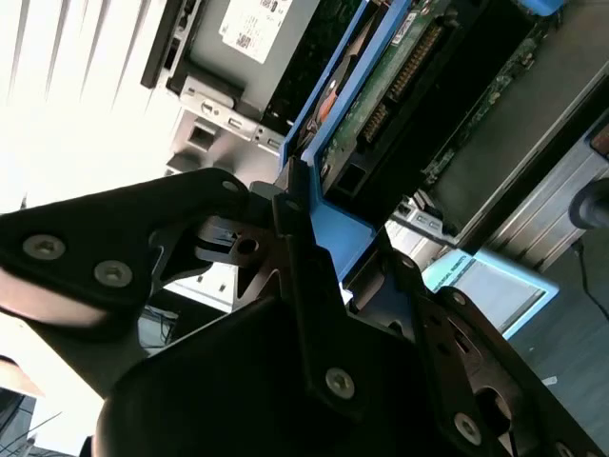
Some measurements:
Query: Measure how far the surface at 334,360 and the surface at 428,122 are from each other. No need to be exact.
Result: Roughly 0.08 metres in a straight line.
Query: If I'm looking through this camera, how far away is the surface at 562,308? No need to be exact.
Result: I'd say 1.75 metres.
Query: For the surface at 219,302 and the surface at 334,360, which is farther from the camera?
Result: Probably the surface at 219,302.
